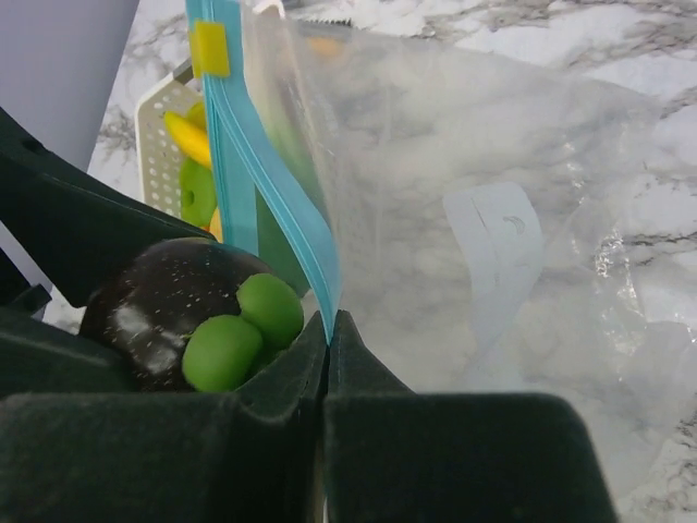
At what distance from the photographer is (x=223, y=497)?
0.04 metres

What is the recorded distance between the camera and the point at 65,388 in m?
0.10

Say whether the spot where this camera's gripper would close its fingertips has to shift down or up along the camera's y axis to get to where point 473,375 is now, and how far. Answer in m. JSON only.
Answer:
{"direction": "down", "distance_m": 0.067}

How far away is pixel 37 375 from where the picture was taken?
0.318ft

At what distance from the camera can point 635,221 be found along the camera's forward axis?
295mm

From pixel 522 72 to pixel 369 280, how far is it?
0.712 ft

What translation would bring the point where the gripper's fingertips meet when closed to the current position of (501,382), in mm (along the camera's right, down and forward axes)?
(119, 70, 171)

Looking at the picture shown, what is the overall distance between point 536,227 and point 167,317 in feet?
0.95

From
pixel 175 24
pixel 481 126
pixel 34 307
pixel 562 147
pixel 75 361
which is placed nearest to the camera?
pixel 75 361

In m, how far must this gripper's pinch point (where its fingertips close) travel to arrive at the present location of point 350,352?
0.05

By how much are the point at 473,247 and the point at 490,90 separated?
13.7cm

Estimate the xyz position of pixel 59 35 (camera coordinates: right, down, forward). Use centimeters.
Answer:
(-43.6, -34.1, 63.1)

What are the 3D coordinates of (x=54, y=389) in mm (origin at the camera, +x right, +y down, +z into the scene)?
(-69, 29, 98)

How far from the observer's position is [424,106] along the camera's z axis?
0.39 metres

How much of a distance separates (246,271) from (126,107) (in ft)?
2.07

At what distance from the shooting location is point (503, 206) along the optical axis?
33.9 centimetres

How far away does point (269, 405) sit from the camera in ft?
0.23

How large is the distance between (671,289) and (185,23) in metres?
0.65

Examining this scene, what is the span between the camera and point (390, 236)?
38.5cm

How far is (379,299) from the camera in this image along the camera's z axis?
379mm

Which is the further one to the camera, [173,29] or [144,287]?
[173,29]

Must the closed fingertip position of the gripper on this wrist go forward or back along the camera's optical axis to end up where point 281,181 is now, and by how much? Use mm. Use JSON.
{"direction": "back", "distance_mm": 27}

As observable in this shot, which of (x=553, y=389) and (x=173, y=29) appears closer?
(x=553, y=389)

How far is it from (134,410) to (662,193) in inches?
13.81

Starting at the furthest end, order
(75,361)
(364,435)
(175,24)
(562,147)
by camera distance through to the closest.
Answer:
(175,24), (562,147), (75,361), (364,435)

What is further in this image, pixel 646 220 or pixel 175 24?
pixel 175 24

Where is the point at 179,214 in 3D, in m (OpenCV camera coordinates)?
(-0.186, -0.054, 0.461)
